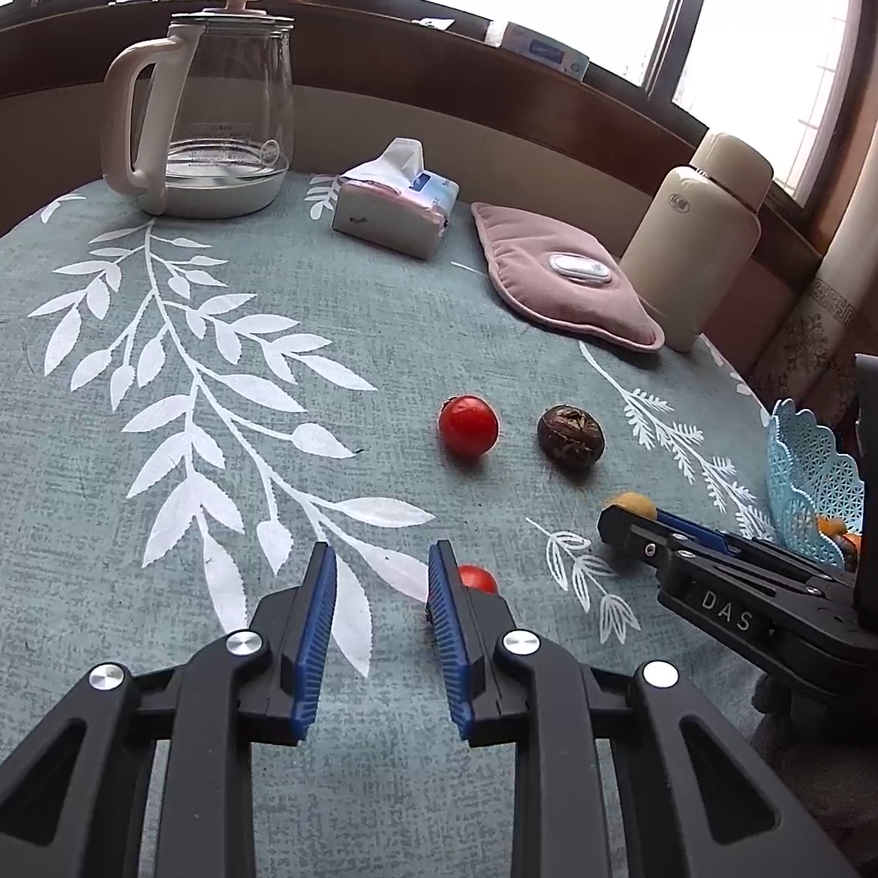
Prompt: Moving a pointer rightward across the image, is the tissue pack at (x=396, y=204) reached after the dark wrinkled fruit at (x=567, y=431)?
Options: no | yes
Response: no

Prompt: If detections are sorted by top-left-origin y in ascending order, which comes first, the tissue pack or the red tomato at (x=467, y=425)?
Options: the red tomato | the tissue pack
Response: the tissue pack

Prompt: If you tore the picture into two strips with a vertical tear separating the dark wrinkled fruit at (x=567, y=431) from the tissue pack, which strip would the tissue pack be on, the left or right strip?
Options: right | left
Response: left

